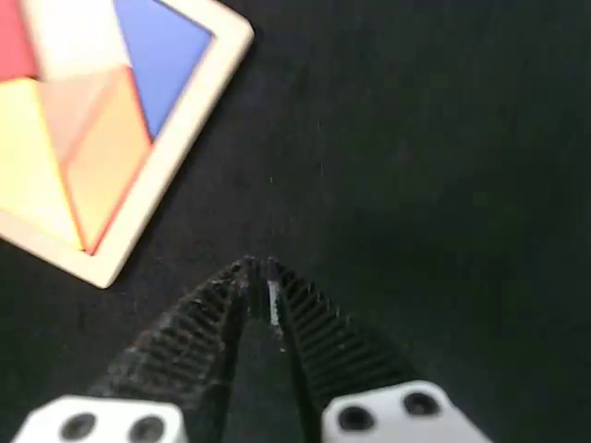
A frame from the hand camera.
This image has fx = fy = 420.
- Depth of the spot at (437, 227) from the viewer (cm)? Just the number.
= 19.2
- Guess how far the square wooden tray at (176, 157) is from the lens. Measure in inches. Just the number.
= 6.9
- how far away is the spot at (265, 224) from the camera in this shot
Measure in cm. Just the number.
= 18.5
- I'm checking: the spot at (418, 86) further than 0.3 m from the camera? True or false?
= False.
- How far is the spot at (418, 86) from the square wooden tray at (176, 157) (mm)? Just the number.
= 110
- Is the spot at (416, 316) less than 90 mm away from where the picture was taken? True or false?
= False.
